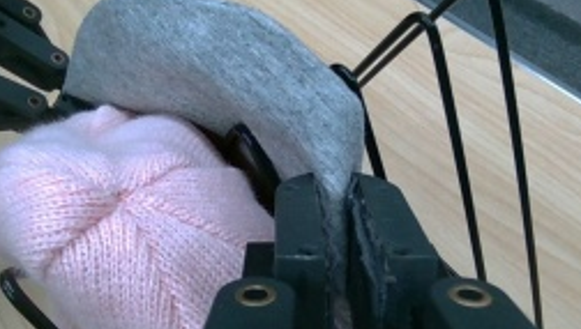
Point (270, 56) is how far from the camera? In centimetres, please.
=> 11.0 centimetres
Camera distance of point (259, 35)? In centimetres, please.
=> 11.2 centimetres
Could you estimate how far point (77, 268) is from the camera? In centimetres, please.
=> 7.6 centimetres
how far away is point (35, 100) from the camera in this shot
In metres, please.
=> 0.198 metres
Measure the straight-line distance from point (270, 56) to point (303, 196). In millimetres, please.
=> 33 millimetres
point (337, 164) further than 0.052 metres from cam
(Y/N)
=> Y
